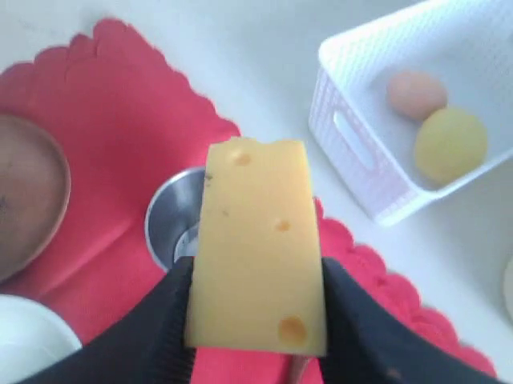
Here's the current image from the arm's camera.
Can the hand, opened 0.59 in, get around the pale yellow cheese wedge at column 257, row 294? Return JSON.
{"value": false}
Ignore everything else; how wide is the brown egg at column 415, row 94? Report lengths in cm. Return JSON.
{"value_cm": 5.6}
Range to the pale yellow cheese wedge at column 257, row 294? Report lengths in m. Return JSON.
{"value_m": 0.098}
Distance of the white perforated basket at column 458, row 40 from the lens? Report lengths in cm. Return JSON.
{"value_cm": 41.9}
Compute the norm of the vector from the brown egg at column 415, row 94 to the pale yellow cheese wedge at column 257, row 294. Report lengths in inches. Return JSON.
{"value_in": 13.1}
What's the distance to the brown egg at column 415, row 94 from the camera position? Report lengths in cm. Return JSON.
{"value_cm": 37.5}
